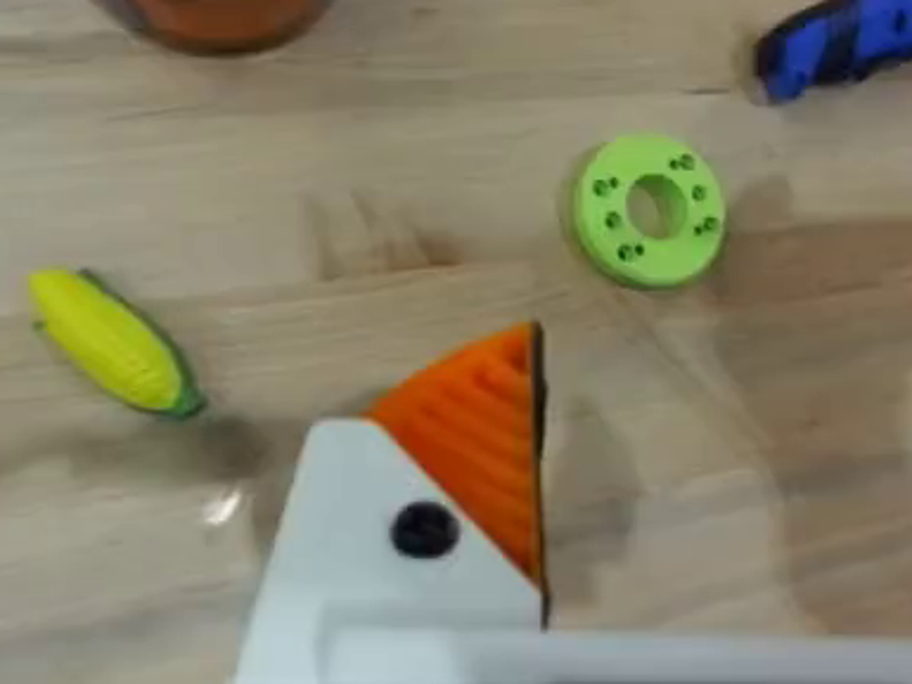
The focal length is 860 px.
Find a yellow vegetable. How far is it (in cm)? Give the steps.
Pixel: (114, 342)
Edge pixels: (31, 274), (195, 413)
Size in pixels = √((195 − 31)² + (413 − 274)²) = 215 px
Actual size ≈ 9.5 cm
Distance from the camera = focal length × actual size / size in pixels = 860 × 9.5 / 215 = 38.0 cm
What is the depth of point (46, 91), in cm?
41.8
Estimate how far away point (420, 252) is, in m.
0.460
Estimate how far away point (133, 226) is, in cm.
41.9
